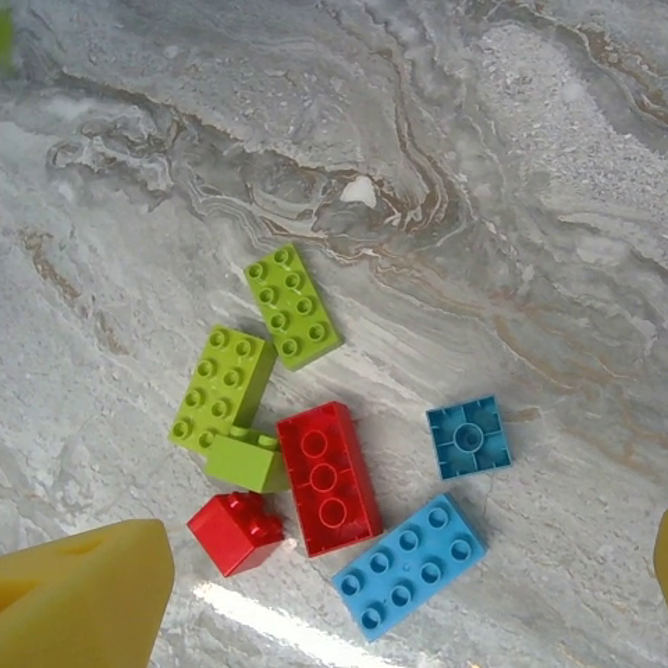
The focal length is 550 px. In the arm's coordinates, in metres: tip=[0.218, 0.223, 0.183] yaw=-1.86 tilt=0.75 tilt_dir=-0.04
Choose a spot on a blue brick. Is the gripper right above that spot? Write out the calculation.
Blue brick: pixel (434, 546)
Going straight down, the gripper lands at: (494, 509)
Error right in the picture ≈ -0.025 m
Error up in the picture ≈ -0.014 m
Picture right, in the arm's axes = (cos(yaw), sin(yaw)) = (cos(-1.86), sin(-1.86)) = (-0.285, -0.958)
Picture up, in the arm's axes = (-sin(yaw), cos(yaw)) = (0.958, -0.285)
Move = error right × picture right + error up × picture up = -0.025 × (-0.285, -0.958) + (-0.014) × (0.958, -0.285) = (-0.006, 0.028) m
New position = tip + move = (0.218, 0.223) + (-0.006, 0.028) = (0.212, 0.251) m
Length of the move = √((-0.006)² + 0.028²) = 0.029 m
Lined up (within 0.02 m)? 0.029 ≥ 0.02, so no
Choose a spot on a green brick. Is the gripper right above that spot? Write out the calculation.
Green brick: pixel (301, 327)
Going straight down, the gripper lands at: (494, 509)
Error right in the picture ≈ -0.093 m
Error up in the picture ≈ 0.091 m
Picture right, in the arm's axes = (cos(yaw), sin(yaw)) = (cos(-1.86), sin(-1.86)) = (-0.285, -0.958)
Picture up, in the arm's axes = (-sin(yaw), cos(yaw)) = (0.958, -0.285)
Move = error right × picture right + error up × picture up = -0.093 × (-0.285, -0.958) + 0.091 × (0.958, -0.285) = (0.114, 0.063) m
New position = tip + move = (0.218, 0.223) + (0.114, 0.063) = (0.332, 0.286) m
Length of the move = √(0.114² + 0.063²) = 0.130 m
Lined up (within 0.02 m)? 0.130 ≥ 0.02, so no
